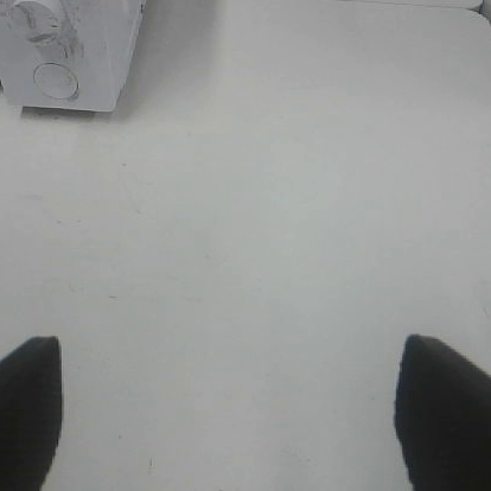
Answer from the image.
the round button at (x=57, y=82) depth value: 494 mm.
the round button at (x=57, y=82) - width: 35 mm.
